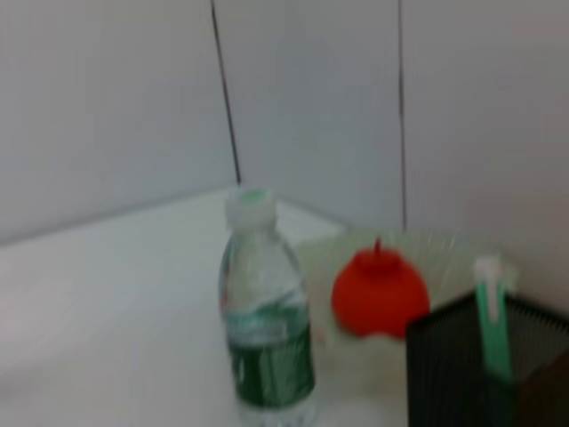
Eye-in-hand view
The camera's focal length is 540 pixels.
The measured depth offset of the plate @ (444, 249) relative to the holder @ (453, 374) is 25.2 centimetres.
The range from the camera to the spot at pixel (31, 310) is 58.8 centimetres.
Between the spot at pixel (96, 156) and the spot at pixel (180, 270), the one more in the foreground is the spot at pixel (180, 270).
